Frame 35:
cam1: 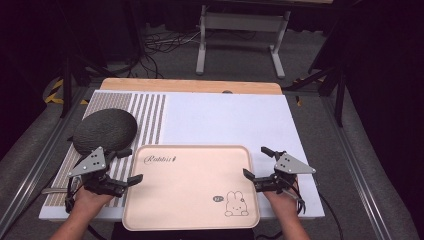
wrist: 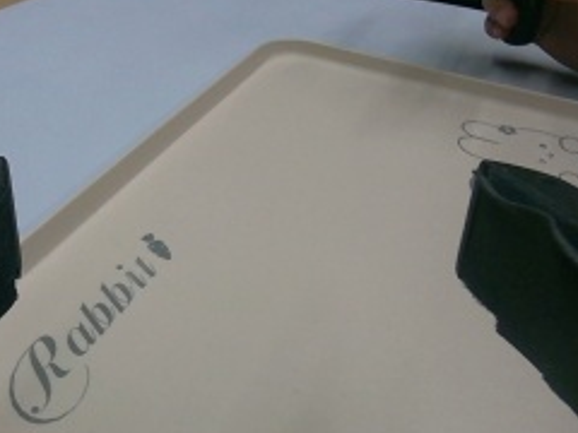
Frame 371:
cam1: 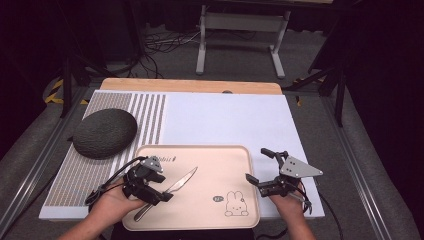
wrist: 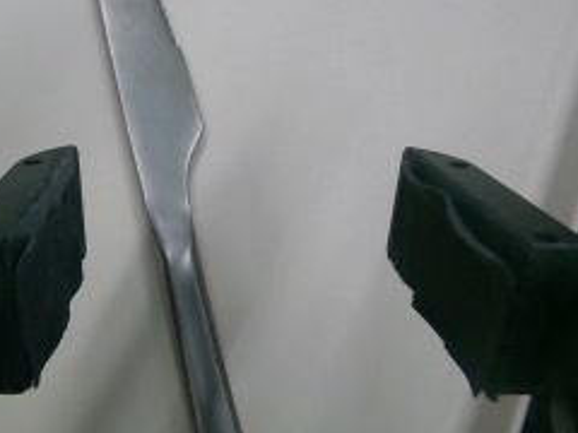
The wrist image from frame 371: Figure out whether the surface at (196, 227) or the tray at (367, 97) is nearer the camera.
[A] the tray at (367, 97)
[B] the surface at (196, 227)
B
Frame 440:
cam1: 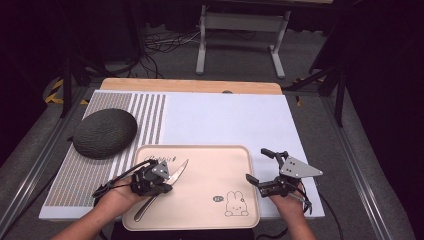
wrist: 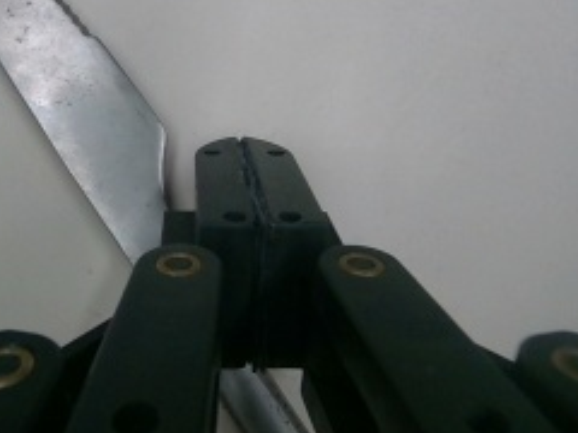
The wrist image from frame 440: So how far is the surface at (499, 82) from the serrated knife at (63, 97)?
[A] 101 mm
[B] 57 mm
A
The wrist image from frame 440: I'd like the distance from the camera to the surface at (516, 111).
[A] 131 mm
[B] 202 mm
A
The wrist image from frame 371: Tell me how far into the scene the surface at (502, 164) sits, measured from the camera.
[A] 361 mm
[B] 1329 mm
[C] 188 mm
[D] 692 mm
C
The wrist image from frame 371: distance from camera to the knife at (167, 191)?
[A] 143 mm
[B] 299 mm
A
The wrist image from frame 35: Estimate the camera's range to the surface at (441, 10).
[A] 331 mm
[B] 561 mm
B
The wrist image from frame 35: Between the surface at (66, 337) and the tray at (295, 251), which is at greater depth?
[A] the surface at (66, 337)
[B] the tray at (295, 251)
B
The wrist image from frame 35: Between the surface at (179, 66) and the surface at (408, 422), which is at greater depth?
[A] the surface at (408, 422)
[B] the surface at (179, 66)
B
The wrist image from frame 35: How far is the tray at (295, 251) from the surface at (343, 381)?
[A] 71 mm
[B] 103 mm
A
